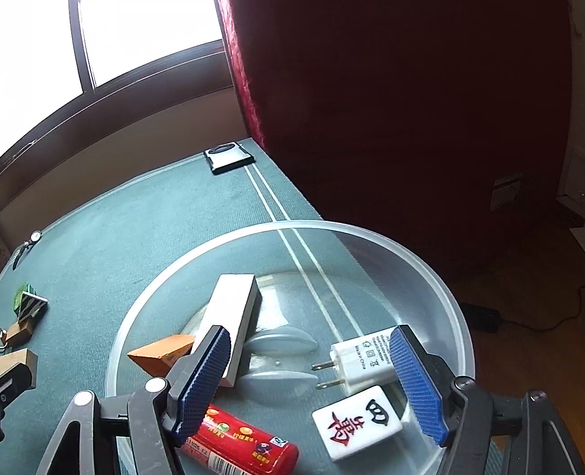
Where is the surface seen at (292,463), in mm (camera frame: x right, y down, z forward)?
(-2, 109, 101)

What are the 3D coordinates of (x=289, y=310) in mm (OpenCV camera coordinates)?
(-3, 55, 202)

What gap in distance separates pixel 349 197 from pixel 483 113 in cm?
54.9

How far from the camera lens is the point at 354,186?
0.635 metres

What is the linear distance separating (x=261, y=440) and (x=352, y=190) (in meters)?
0.593

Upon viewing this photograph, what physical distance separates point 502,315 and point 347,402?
1.053 metres

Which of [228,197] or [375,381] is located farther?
[228,197]

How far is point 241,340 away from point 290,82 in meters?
0.484

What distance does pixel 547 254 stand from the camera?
95.3 centimetres

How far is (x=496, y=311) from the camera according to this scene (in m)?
0.795

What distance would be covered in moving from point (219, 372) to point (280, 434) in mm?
69

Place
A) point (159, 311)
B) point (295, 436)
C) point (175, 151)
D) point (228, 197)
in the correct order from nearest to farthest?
point (295, 436)
point (159, 311)
point (228, 197)
point (175, 151)

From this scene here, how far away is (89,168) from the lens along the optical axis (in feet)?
2.105

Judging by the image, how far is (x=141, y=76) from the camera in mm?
655

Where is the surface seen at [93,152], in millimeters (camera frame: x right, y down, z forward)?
(-583, -256, 627)

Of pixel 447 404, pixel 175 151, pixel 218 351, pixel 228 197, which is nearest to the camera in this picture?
pixel 447 404

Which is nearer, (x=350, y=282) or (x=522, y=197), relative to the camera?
(x=350, y=282)

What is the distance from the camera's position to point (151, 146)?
68.9 cm

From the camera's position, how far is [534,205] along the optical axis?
100.9cm

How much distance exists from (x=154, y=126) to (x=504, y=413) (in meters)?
0.848

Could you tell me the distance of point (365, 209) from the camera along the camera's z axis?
0.675 m

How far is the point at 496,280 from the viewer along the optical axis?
936 millimetres
